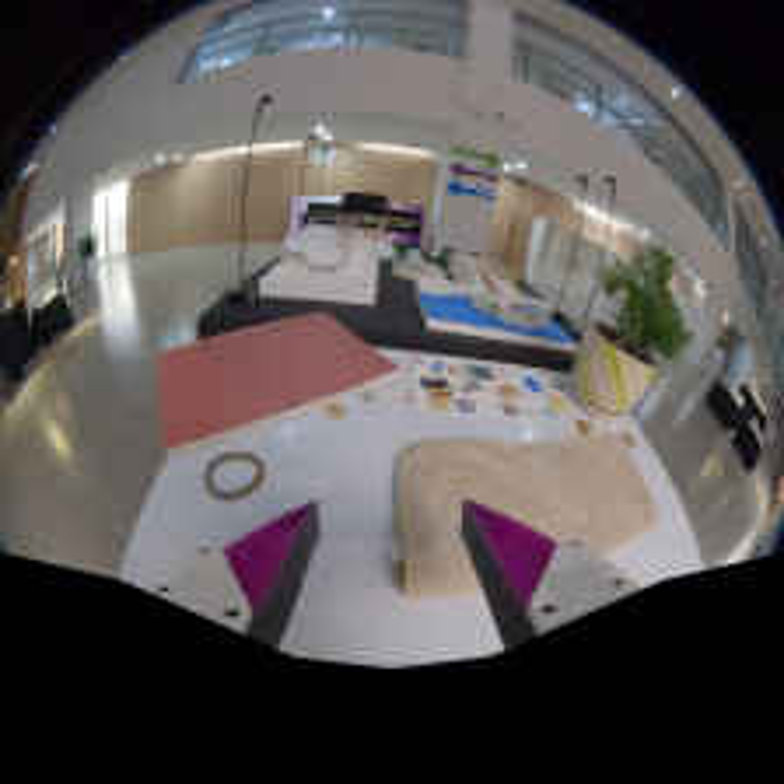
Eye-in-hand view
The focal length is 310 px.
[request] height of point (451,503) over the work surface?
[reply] 0.021 m.
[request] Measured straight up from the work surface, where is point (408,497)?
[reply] 0.018 m.
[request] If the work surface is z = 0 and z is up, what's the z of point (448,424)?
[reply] 0.000 m.
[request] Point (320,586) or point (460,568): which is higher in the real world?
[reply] Point (460,568).
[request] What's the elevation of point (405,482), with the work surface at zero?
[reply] 0.015 m.
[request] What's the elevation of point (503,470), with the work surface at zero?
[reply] 0.020 m.
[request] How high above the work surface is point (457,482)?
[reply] 0.021 m.
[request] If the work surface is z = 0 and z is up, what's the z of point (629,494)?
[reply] 0.018 m.
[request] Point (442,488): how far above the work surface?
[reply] 0.022 m.
